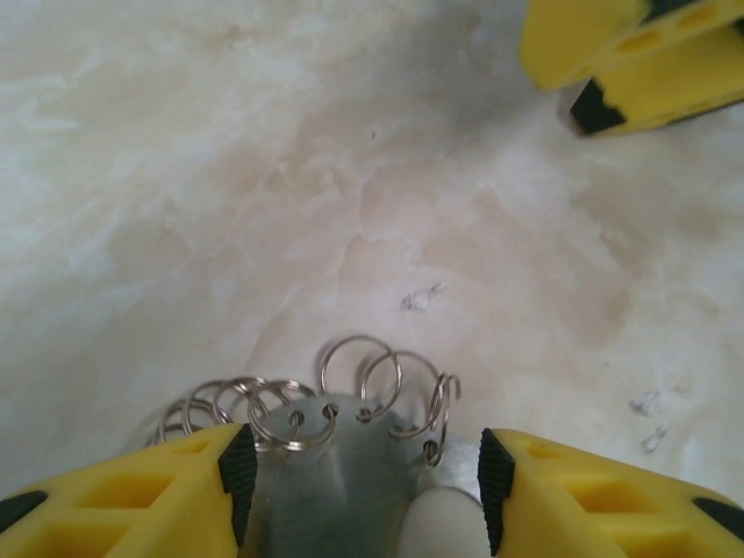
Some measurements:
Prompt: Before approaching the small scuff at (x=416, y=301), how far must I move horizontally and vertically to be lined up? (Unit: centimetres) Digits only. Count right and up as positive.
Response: (1.5, 0.3)

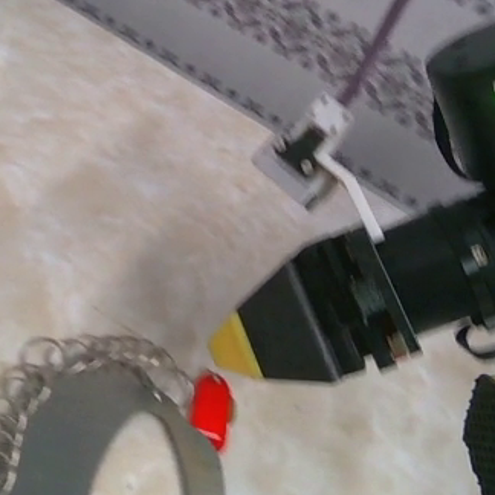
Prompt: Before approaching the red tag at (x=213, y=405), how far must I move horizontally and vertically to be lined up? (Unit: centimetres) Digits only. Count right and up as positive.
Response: (2.4, -18.8)

